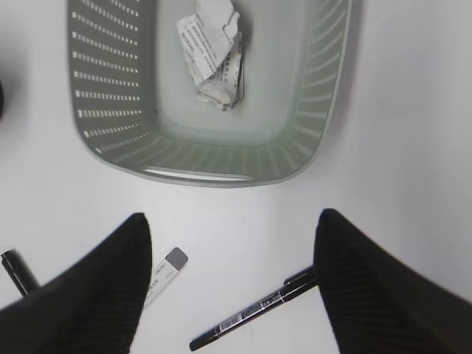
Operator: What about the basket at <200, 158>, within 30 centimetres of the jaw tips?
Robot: Yes
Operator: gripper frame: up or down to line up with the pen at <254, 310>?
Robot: In the end effector's frame, the vertical direction toward the pen at <254, 310> is down.
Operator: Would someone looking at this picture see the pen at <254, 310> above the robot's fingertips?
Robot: No.
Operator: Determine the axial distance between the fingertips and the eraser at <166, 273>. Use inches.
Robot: Approximately 5.5 inches.
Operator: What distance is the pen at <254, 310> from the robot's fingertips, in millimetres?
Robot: 209 millimetres.
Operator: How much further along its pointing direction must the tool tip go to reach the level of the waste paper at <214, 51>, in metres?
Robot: About 0.197 metres, forward only.
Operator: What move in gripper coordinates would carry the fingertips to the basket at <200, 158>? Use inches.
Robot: The TCP reaches the basket at <200, 158> after a tool-frame translation of 0.8 inches to the left, 1.2 inches down and 5.4 inches forward.
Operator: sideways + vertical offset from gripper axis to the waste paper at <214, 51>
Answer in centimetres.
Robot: Move 1.1 centimetres to the left and 3.5 centimetres up.
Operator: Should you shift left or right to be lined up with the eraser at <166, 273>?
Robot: Looks like left.
